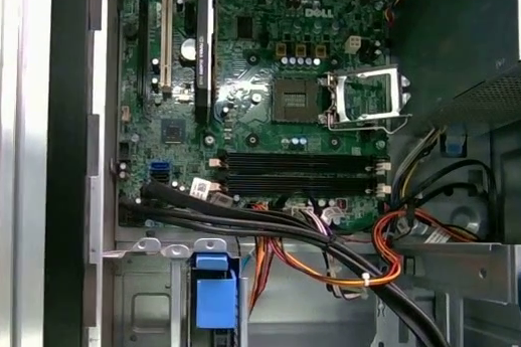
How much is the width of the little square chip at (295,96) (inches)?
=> It's about 1.6 in across.
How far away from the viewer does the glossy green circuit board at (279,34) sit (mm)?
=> Estimated at 363 mm.
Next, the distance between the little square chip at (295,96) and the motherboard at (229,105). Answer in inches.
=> Best guess: 2.4 in.
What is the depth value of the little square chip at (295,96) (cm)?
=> The depth is 36.0 cm.
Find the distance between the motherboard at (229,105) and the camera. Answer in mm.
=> It's 357 mm away.
